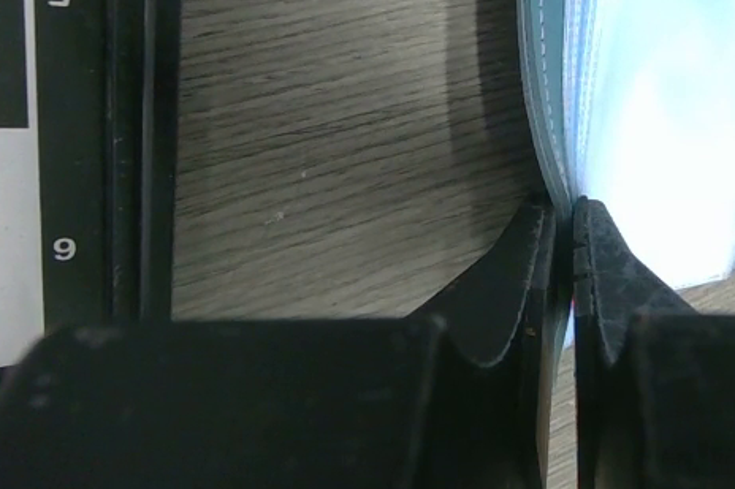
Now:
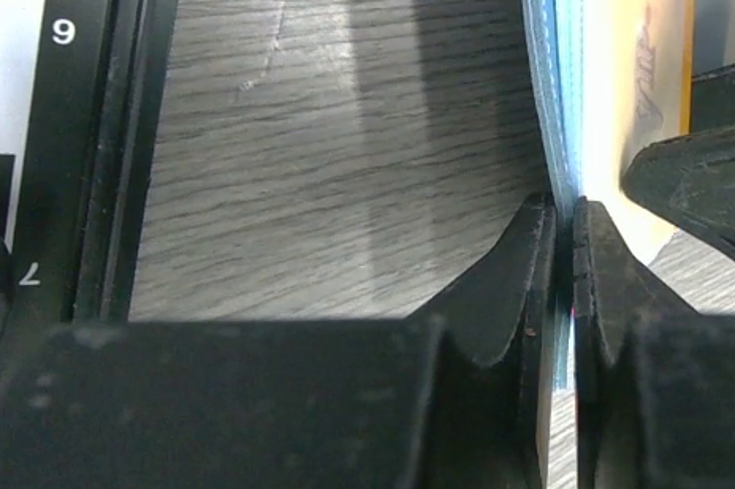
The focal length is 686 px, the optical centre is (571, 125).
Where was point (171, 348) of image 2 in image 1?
on the gripper
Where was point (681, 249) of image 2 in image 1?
out of view
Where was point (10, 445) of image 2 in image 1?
on the gripper
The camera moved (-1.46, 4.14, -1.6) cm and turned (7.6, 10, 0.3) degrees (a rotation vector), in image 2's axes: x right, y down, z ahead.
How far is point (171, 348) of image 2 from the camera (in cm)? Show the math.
Same point in image 1: it moves with the camera, so can't triangulate
Estimated depth ≈ 3.2 cm
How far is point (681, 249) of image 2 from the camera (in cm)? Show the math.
Same point in image 1: out of view, so can't triangulate
Estimated depth ≈ 23.7 cm
